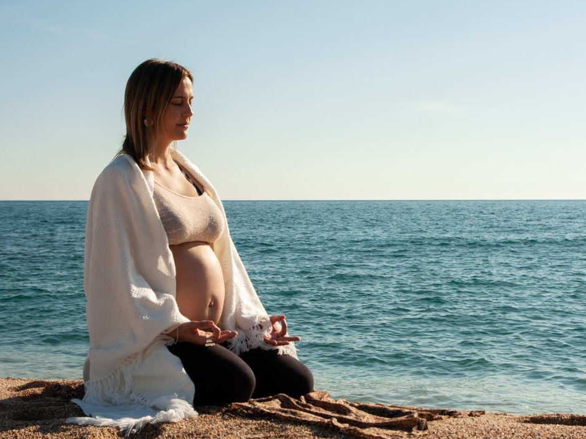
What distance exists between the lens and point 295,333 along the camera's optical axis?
9013 millimetres

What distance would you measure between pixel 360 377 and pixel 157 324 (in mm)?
4108

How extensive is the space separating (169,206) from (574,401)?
16.1ft

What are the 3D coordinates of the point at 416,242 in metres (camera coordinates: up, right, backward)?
(-1.18, 6.16, -28.23)

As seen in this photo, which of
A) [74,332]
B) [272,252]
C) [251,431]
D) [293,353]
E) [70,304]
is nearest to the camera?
[251,431]

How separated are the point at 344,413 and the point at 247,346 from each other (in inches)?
28.2

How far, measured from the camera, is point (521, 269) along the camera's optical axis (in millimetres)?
17944

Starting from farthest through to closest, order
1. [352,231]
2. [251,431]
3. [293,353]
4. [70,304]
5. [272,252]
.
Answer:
[352,231]
[272,252]
[70,304]
[293,353]
[251,431]

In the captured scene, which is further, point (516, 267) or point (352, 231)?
point (352, 231)

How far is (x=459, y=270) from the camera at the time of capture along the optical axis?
57.9ft

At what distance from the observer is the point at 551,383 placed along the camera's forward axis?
6502 millimetres

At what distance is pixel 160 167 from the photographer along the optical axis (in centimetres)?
347

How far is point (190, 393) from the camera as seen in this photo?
308 cm

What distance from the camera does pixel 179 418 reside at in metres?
2.92

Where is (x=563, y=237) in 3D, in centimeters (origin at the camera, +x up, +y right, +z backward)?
(-101, 1484, -3090)

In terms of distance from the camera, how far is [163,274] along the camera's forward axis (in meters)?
3.15

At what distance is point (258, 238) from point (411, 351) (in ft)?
82.0

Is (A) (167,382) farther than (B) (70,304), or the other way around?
(B) (70,304)

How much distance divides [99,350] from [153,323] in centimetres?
40

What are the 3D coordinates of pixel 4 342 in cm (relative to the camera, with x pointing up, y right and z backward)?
(-182, -428, -837)

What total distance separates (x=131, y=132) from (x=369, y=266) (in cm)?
1608

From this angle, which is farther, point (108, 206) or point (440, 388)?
point (440, 388)

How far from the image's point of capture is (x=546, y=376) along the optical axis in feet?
22.1
